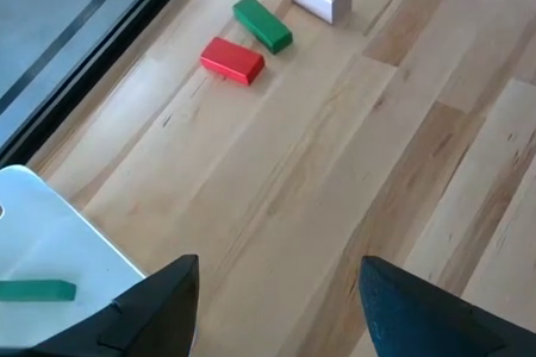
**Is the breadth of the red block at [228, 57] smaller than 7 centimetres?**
Yes

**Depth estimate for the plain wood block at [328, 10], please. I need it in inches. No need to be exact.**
15

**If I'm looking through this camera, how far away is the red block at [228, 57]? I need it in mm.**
386

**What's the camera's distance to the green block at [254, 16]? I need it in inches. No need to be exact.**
16

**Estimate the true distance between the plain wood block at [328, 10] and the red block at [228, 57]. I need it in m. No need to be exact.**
0.11

